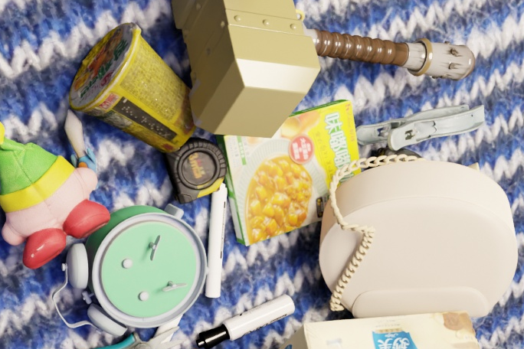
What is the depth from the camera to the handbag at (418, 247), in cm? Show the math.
Edge pixels: (319, 239), (516, 239)
Real size across the view ≈ 22.3 cm
Size in the image = 516 − 319 = 197 px
Focal length ≈ 700 px
Depth = focal length × real size / size in the image = 700 × 22.3 / 197 = 79.2 cm
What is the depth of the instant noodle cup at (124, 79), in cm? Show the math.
Edge pixels: (76, 72), (195, 128)
Real size across the view ≈ 13.0 cm
Size in the image = √((195 − 76)² + (128 − 72)²) = 132 px
Depth = focal length × real size / size in the image = 700 × 13.0 / 132 = 68.9 cm
